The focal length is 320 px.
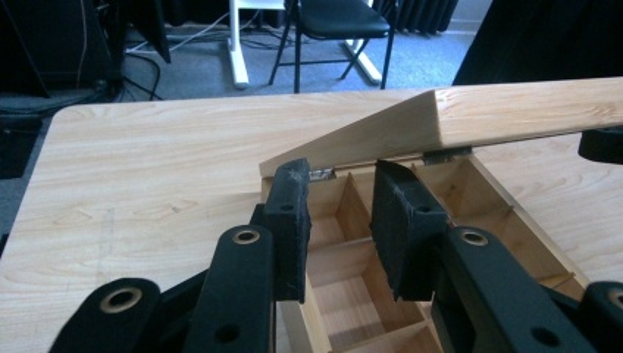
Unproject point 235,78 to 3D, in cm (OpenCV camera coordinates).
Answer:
(-36.1, -47.4, 154.8)

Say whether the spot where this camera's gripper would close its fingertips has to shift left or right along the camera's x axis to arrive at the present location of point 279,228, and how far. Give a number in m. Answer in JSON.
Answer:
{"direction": "left", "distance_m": 0.018}

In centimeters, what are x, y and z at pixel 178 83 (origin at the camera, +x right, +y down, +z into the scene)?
(-63.3, -44.7, 152.6)

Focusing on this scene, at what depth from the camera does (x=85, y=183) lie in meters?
0.34

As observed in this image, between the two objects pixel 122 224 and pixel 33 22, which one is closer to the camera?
pixel 122 224

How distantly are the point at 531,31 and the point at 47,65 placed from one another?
1750mm

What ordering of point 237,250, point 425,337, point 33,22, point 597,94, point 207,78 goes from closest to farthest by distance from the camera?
1. point 237,250
2. point 597,94
3. point 425,337
4. point 33,22
5. point 207,78

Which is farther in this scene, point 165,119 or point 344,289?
point 165,119

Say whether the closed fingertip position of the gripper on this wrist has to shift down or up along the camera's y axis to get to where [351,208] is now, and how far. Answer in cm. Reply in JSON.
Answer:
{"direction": "down", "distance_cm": 2.3}

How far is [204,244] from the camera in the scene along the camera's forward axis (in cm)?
30.7

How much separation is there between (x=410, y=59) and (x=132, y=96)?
1611mm

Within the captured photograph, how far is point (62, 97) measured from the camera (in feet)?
4.26

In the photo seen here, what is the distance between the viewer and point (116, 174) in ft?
1.15

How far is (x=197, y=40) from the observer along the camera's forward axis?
1833mm

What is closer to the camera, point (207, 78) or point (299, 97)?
point (299, 97)

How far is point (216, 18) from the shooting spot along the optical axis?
1877 mm

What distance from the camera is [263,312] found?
5.2 centimetres

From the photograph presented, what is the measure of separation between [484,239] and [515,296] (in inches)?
0.70

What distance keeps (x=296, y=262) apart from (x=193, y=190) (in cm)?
29.9

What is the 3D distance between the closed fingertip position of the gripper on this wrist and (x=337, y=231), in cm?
22.4

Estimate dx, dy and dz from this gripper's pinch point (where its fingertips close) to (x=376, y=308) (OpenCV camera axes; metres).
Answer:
(0.048, 0.110, 0.167)

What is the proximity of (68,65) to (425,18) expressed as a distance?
2.13m

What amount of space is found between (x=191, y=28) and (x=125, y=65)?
0.48m

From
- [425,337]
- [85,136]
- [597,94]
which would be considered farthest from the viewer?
[85,136]

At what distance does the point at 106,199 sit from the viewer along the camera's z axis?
1.074ft

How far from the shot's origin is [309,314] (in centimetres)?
20.2

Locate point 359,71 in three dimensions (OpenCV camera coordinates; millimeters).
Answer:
(280, -594, 1806)
